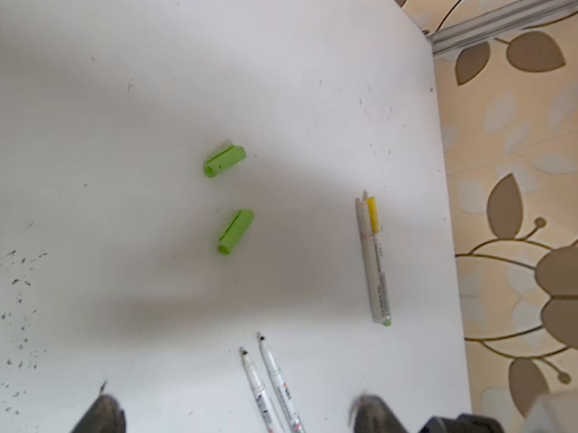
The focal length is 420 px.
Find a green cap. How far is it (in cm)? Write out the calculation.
Position in the image: (244, 218)
Edges: (221, 252), (248, 210)
Apparent size = √((248 - 221)² + (252 - 210)²) = 50 px
Physical size ≈ 4.0 cm
Depth = focal length × physical size / apparent size = 420 × 4.0 / 50 = 33.6 cm
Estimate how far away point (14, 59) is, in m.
0.226
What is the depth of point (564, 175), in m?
0.687
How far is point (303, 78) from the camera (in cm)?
44.3
